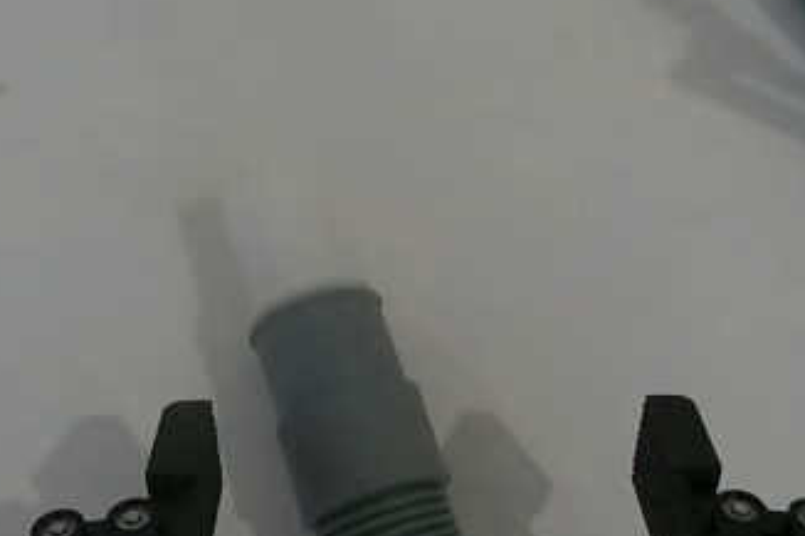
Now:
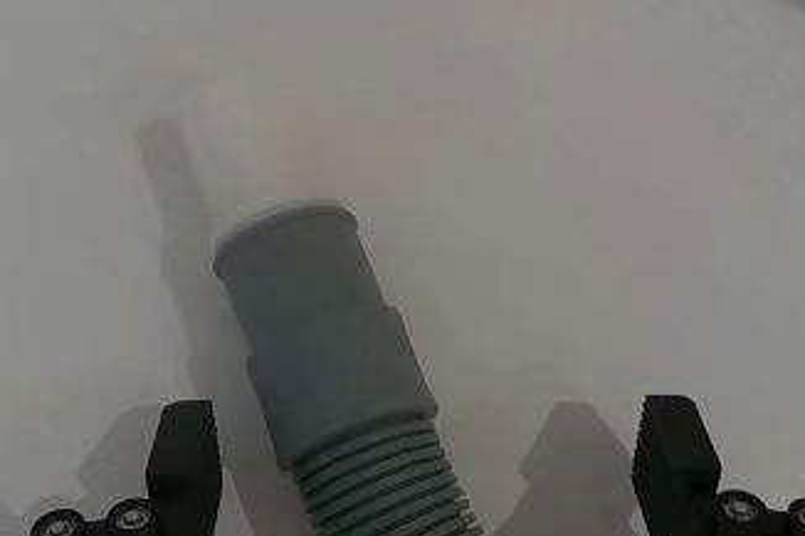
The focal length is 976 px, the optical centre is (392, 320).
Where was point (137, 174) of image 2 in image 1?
[178, 247]
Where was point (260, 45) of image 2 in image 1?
[296, 137]
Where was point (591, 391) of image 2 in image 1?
[586, 471]
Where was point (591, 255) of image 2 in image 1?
[590, 345]
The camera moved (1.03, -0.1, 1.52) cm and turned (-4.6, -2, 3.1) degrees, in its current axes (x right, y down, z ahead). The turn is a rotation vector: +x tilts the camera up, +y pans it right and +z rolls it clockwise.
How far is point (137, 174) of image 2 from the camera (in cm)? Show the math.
Match in image 1: (178, 247)
Lens distortion: small
Corrected for the turn = (178, 247) rotated by (4.6, 2, -3.1) degrees = (206, 179)
Parallax in x = 206 - 137 = 69 px
Pixels from centre = 206 - 392 = -186 px
Depth = (focal length · move right - pixels from centre · move ahead) / parallax = (976 · 1.03 - (-186) · 1.52) / 69 = (1005.28 - (-282.72)) / 69 = 1288 / 69 = 18.7 cm
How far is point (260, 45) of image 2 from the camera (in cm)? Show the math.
Match in image 1: (296, 137)
Lens distortion: small
Corrected for the turn = (296, 137) rotated by (4.6, 2, -3.1) degrees = (317, 60)
Parallax in x = 317 - 260 = 57 px
Pixels from centre = 317 - 392 = -75 px
Depth = (focal length · move right - pixels from centre · move ahead) / parallax = (976 · 1.03 - (-75) · 1.52) / 57 = (1005.28 - (-114)) / 57 = 1119.28 / 57 = 19.6 cm
